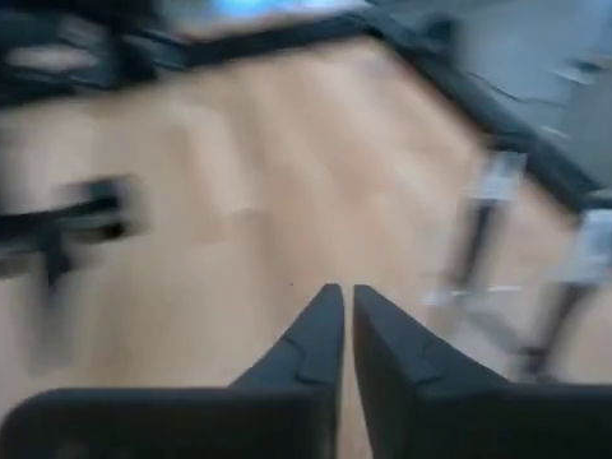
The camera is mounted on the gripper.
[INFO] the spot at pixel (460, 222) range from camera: 0.363 meters
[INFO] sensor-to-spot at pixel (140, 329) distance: 0.307 meters
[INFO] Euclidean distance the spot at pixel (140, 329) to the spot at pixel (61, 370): 0.057 meters
